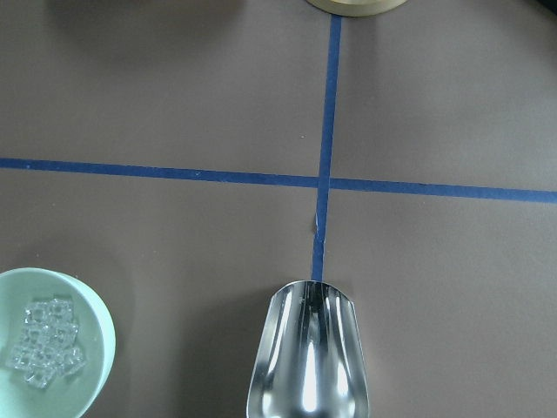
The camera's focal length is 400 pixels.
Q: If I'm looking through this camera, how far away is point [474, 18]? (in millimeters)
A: 366 mm.
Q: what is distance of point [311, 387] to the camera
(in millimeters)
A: 333 mm.
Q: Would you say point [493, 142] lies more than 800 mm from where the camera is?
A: No.
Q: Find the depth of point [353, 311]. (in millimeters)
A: 358 mm.
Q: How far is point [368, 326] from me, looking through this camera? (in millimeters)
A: 360 mm.
